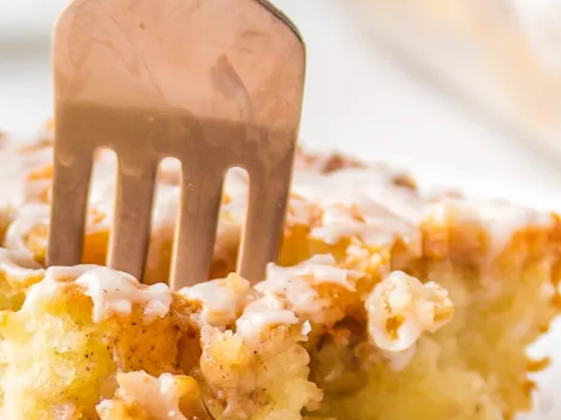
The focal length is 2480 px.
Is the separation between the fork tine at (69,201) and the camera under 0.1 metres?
No.
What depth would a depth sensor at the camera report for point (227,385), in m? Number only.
0.244
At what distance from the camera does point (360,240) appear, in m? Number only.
0.261
